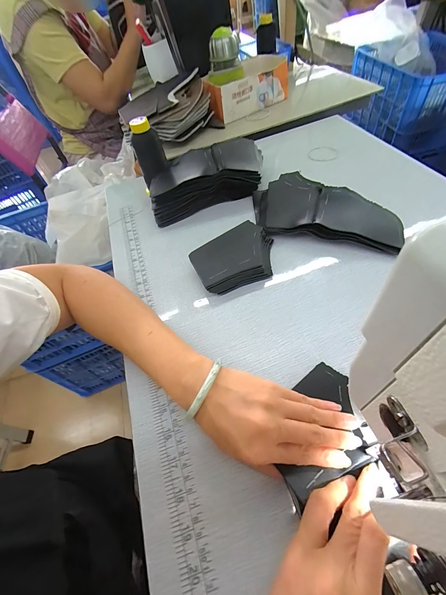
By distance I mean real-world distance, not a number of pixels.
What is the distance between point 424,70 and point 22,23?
163.4 centimetres

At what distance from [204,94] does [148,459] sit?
64.5cm

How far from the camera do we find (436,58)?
125.4 cm

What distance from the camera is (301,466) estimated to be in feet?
0.704

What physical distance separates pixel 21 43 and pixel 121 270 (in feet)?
2.817

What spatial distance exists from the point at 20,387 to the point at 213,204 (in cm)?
120.9

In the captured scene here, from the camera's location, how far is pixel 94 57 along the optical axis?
2.836 ft

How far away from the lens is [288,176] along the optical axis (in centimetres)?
43.2

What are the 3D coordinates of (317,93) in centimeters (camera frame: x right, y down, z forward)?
(25.1, -54.3, 70.3)

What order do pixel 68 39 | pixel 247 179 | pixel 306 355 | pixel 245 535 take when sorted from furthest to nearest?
pixel 68 39 > pixel 247 179 > pixel 306 355 > pixel 245 535

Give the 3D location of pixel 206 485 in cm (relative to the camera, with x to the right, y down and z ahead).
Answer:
(-1.4, 16.5, 23.2)

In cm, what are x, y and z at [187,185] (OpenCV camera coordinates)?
(-5.6, -17.7, 41.7)

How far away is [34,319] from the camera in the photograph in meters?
0.259

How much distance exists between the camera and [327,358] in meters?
0.283

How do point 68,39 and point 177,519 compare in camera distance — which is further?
point 68,39

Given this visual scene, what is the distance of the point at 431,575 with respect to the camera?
10.3 cm

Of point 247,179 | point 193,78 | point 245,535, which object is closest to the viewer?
point 245,535

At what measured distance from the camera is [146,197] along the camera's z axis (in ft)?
1.640

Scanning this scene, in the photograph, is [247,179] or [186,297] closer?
[186,297]

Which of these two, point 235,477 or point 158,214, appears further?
point 158,214

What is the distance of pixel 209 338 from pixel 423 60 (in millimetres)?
1739

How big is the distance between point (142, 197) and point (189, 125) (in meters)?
0.190

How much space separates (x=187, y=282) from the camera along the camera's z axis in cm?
36.9
